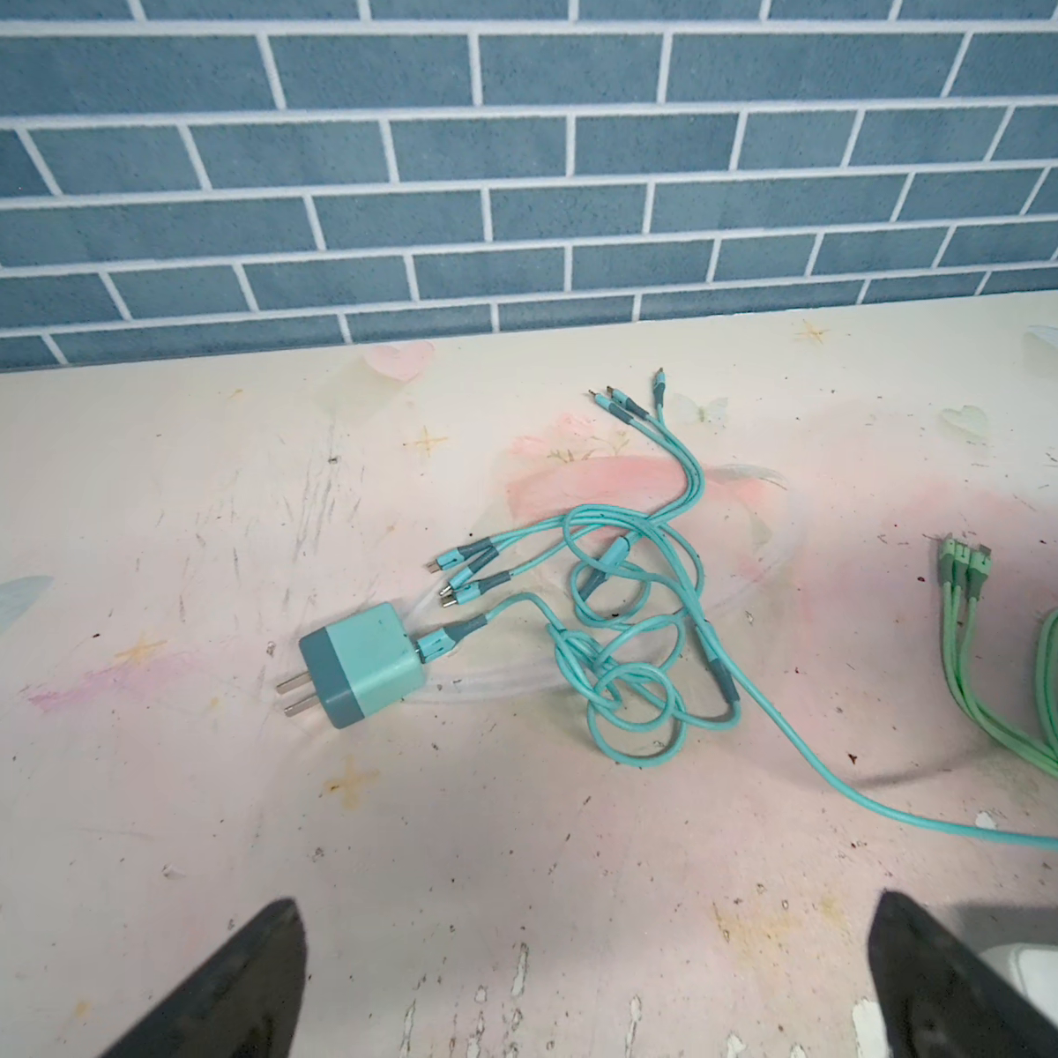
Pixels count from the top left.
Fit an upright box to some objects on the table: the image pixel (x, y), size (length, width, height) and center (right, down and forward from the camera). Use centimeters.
1. teal charger adapter: [361, 665], [9.5, 3.6, 3.1], [-6.6, 6.0, 29.2] cm

